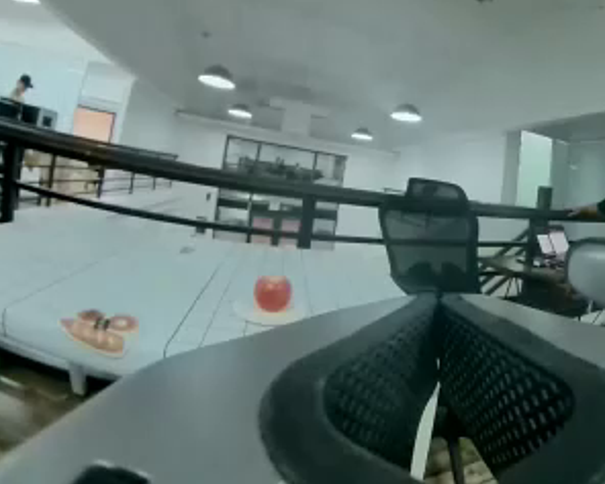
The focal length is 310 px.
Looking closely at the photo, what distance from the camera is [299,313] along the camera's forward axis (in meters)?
0.736

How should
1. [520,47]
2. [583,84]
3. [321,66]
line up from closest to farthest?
[583,84] < [520,47] < [321,66]

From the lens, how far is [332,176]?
278.92 inches

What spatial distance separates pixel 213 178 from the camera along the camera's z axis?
1361 millimetres

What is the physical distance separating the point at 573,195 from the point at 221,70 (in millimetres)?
6261

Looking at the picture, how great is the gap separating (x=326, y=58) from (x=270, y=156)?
255.2 centimetres

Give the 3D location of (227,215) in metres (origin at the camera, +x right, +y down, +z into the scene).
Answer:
(-1.985, -0.656, 8.810)

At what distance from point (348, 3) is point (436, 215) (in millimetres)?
3787

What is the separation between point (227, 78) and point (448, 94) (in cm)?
379.4

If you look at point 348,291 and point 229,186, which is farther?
point 229,186

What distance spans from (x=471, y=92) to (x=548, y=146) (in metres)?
1.869

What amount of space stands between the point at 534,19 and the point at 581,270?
15.093 feet

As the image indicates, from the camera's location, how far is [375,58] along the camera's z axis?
4.860m

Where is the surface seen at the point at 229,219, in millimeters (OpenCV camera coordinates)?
(-1927, -552, 8824)

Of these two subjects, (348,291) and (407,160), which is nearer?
(348,291)

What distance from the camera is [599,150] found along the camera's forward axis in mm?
3344

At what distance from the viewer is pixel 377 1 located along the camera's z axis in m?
3.248

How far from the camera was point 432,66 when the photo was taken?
4.575 meters

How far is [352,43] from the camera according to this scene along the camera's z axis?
14.889 ft

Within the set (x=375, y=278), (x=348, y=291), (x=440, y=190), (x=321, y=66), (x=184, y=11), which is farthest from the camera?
(x=321, y=66)

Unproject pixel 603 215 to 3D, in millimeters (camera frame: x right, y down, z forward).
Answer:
(2086, -33, 1527)

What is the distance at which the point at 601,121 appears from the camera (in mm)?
2472

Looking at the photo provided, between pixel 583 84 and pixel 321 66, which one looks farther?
pixel 321 66
